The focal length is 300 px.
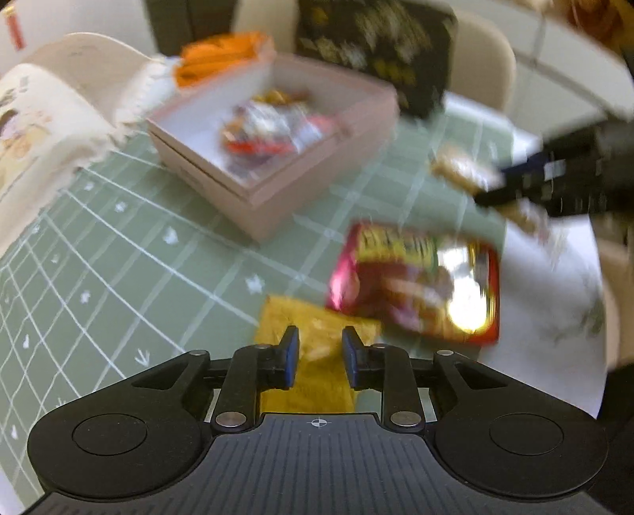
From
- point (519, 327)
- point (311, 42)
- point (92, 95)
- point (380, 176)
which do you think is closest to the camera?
point (519, 327)

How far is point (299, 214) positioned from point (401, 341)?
0.138 meters

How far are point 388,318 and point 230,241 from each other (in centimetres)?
14.5

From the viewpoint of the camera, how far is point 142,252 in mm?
246

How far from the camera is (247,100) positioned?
1.149 ft

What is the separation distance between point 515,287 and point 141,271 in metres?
0.331

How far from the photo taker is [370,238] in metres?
0.227

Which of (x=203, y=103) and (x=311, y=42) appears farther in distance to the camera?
(x=311, y=42)

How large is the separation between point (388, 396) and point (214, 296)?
18.1 centimetres

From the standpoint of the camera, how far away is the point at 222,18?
1.070m

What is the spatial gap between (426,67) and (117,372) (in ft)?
1.467

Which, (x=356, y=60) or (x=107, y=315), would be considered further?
(x=356, y=60)

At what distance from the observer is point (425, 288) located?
19.7 cm

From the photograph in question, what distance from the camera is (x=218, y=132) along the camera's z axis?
1.100ft

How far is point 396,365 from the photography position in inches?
3.42

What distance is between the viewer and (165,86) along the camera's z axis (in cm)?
46.2

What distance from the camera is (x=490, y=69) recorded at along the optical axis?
0.461m

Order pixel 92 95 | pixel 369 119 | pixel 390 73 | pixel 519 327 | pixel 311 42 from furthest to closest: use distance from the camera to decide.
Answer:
pixel 92 95 → pixel 311 42 → pixel 390 73 → pixel 369 119 → pixel 519 327

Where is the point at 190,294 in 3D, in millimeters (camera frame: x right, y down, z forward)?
(-102, 26, 223)

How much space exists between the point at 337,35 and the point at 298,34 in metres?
0.071

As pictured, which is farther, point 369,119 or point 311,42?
point 311,42

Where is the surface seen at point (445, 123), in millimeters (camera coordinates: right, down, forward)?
(170, -183, 336)

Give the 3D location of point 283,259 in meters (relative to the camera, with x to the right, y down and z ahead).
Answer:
(-0.027, -0.002, 0.237)
